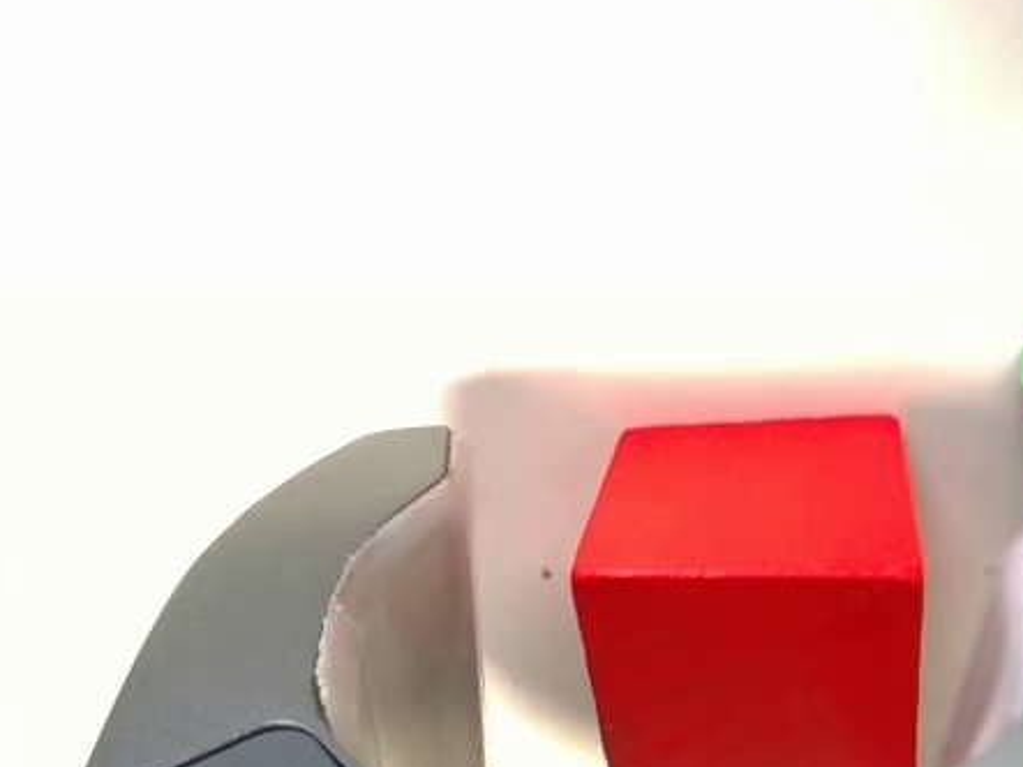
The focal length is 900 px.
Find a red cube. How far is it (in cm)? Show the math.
Location: (751, 560)
Opposite edges: (580, 625), (921, 607)
Span in pixels = √((921 − 580)² + (625 − 607)²) = 341 px
True span ≈ 4.0 cm
Depth = focal length × true span ÷ span in pixels = 900 × 4.0 ÷ 341 = 10.6 cm
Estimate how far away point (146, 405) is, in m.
0.17
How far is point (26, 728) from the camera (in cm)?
25.1
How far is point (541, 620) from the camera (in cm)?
16.9
